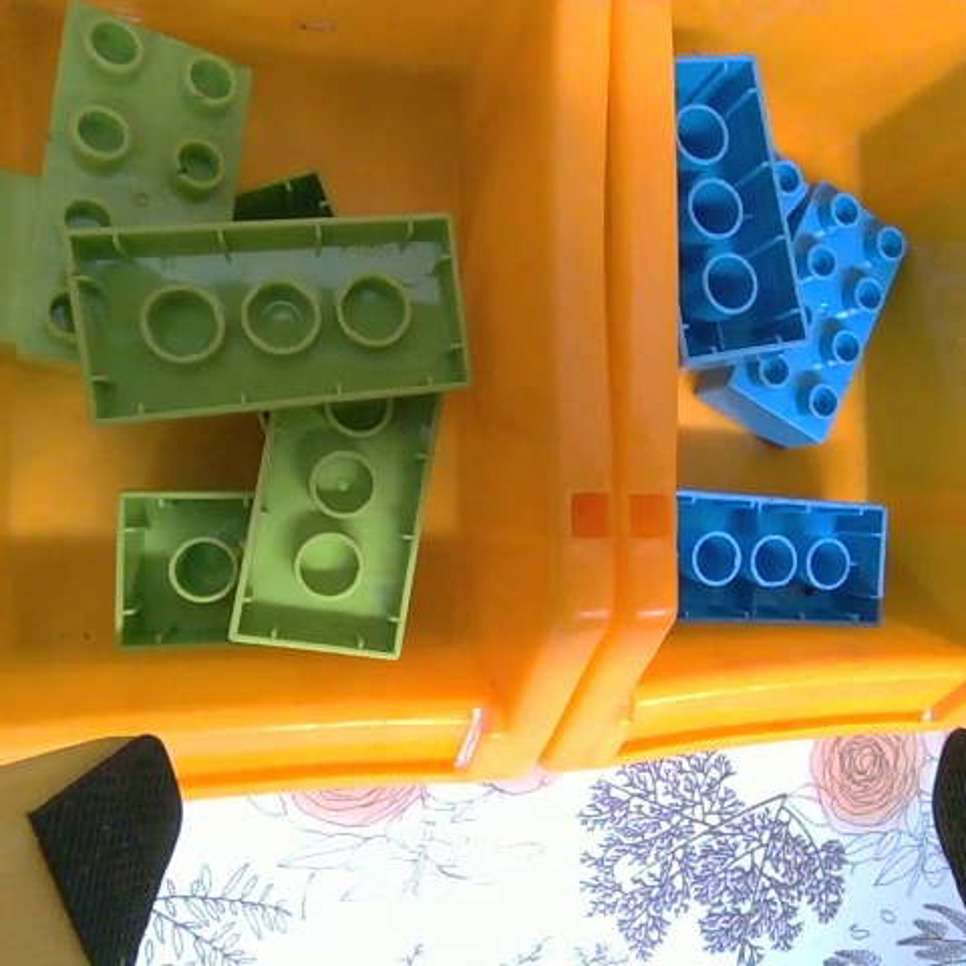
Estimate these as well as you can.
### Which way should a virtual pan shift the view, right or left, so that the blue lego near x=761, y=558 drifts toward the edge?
left

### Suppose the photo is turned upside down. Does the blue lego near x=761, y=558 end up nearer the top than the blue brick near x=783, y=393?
yes

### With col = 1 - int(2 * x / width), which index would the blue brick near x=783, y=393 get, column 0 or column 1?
column 0

